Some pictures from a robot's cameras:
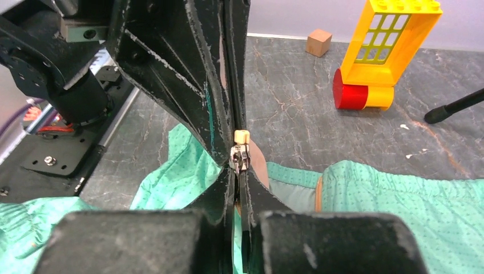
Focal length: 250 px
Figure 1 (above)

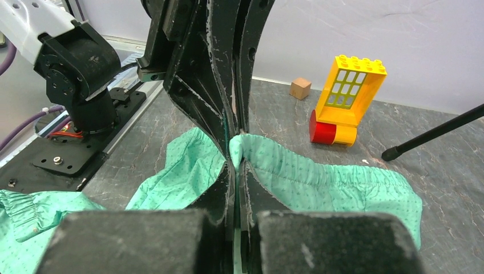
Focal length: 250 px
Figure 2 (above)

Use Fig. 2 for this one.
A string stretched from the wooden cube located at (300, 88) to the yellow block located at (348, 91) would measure 13.0 centimetres.
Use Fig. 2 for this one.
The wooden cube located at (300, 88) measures 4.0 centimetres across.
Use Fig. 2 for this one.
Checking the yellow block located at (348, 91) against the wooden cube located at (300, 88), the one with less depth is the yellow block.
